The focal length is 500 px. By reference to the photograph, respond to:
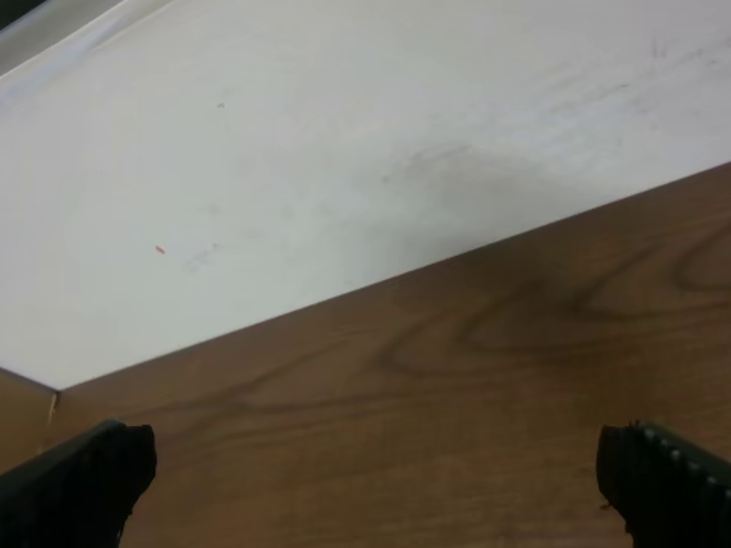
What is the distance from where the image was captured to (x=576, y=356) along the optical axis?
17.26 inches

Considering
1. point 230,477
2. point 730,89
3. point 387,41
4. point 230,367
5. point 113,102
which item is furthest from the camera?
point 230,367

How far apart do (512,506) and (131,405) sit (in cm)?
50.0

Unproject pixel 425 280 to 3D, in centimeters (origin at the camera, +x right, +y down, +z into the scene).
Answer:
(6.8, 0.8, 55.6)

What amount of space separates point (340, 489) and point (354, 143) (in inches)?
12.61

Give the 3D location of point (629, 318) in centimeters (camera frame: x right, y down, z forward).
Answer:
(23.7, 4.0, 43.5)

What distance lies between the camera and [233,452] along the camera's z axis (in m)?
0.546

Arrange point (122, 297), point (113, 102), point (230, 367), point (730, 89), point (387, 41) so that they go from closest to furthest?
point (387, 41) → point (113, 102) → point (730, 89) → point (122, 297) → point (230, 367)

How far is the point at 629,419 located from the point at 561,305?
0.120m

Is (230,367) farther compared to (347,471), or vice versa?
(230,367)

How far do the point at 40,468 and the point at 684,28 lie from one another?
459mm

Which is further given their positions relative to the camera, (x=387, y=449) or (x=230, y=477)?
(x=230, y=477)

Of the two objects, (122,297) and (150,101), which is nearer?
(150,101)

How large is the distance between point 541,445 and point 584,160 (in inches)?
10.32

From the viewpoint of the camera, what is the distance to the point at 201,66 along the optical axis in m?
0.363

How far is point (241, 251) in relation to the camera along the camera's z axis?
20.76 inches

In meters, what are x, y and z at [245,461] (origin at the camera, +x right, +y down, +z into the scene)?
(-0.128, 0.202, 0.533)

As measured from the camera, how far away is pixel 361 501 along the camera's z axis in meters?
0.455

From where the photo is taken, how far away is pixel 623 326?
434mm

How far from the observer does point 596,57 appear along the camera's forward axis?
0.376m

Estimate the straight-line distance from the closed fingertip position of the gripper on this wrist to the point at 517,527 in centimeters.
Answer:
35.8

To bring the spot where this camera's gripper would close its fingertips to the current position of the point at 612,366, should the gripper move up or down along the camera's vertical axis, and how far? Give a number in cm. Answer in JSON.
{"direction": "down", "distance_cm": 4.6}

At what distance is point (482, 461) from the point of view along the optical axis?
0.426 m

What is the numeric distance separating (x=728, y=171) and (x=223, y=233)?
0.501 metres

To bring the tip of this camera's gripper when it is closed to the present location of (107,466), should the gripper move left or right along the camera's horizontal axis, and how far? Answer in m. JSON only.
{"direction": "left", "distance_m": 0.044}

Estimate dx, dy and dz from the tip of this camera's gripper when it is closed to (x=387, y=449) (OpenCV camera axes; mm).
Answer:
(20, 134, 375)

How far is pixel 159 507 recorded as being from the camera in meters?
0.550
